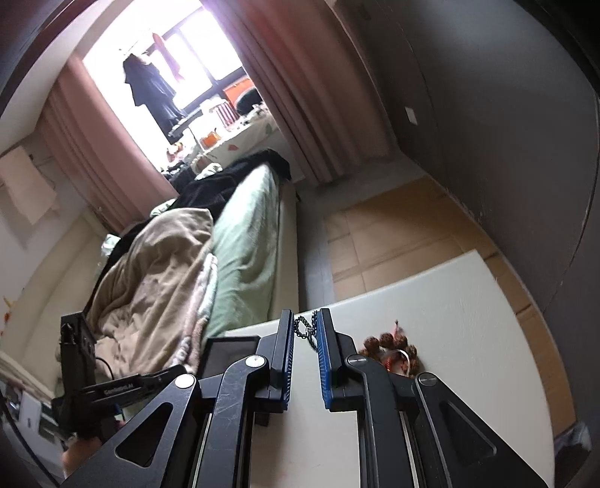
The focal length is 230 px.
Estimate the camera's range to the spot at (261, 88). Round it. about 108 centimetres
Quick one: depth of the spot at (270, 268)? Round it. about 72 centimetres
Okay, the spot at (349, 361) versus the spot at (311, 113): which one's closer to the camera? the spot at (349, 361)
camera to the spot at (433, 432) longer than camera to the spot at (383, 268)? nope
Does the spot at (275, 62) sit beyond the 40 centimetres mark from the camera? yep
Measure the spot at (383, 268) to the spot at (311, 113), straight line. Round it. about 102 centimetres
